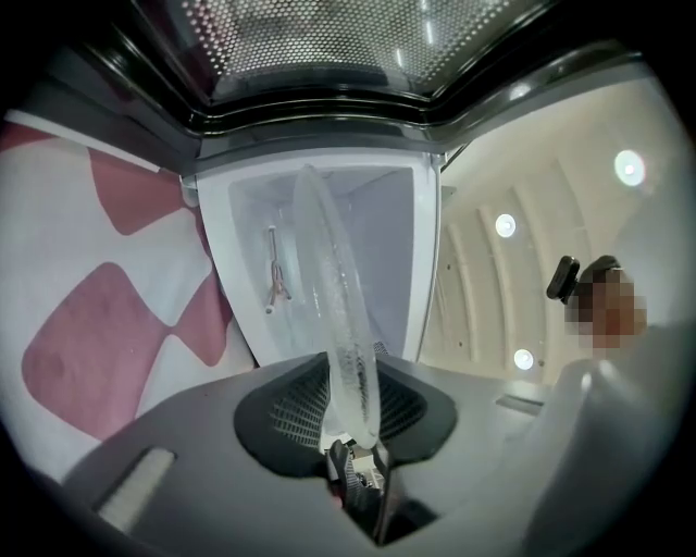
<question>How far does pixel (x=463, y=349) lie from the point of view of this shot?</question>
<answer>Close to 4094 mm.</answer>
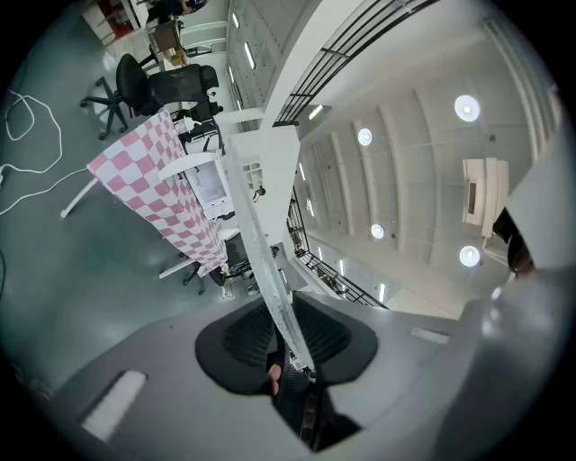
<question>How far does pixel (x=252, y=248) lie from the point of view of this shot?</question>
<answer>Close to 91 mm.</answer>
